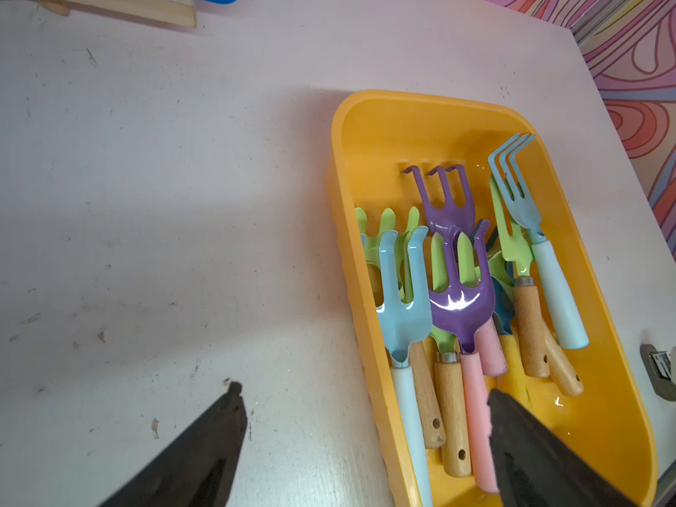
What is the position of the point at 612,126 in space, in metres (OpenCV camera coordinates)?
(0.539, -0.232, 0.505)

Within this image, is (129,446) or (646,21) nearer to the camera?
(129,446)

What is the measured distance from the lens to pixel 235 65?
269 mm

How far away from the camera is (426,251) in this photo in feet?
0.84

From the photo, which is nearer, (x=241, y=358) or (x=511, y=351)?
(x=241, y=358)

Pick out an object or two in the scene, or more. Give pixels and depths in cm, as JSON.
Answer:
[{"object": "purple rake", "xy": [461, 302], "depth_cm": 23.9}]

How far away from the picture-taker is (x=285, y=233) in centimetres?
24.2

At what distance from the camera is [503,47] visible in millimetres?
445

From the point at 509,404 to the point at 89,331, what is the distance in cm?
22.9

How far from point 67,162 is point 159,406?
16.4cm

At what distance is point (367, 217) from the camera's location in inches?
10.65

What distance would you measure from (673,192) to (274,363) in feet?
2.48

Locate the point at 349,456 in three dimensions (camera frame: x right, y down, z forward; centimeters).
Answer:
(0.9, 14.3, 21.4)

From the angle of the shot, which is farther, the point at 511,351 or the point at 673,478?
the point at 673,478

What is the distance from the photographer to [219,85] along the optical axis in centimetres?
25.8

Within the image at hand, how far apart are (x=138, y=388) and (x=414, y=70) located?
1.330 ft

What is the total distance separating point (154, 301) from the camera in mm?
202

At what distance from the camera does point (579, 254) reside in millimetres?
260
